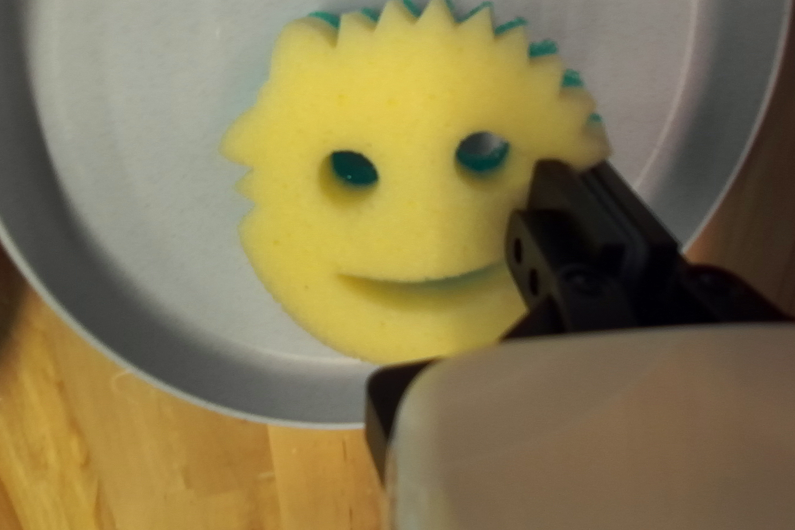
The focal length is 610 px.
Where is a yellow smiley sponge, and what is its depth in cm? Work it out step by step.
Pixel: (410, 221)
Endpoints: (315, 337), (490, 3)
Apparent size = √((490 - 315)² + (337 - 3)²) = 377 px
Physical size ≈ 9.9 cm
Depth = focal length · physical size / apparent size = 610 · 9.9 / 377 = 16.0 cm
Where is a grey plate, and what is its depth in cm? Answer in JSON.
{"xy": [111, 117], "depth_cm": 18.4}
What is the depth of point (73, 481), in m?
0.247
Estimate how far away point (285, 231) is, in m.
0.163
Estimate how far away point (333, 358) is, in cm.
24.1
